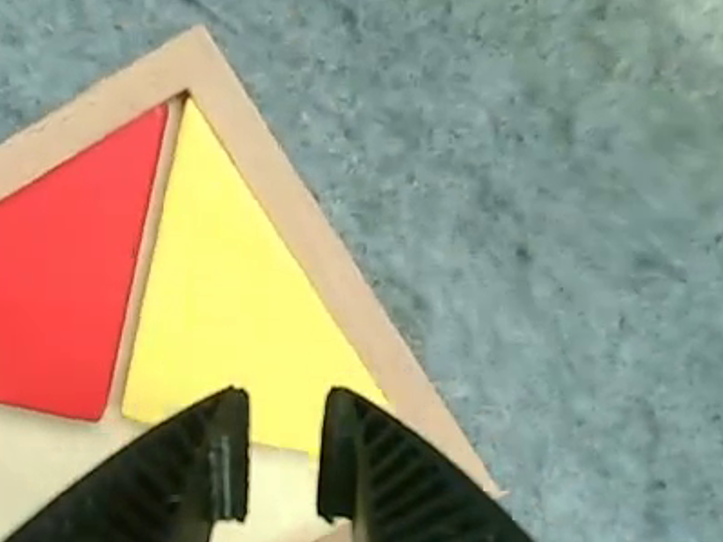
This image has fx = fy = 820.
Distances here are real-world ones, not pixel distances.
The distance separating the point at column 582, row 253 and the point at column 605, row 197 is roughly 1.3 cm.
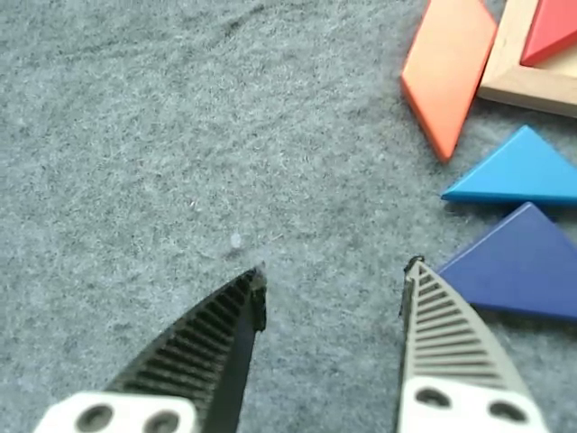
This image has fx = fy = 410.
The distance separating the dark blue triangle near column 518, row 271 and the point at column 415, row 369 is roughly 6.1 cm.
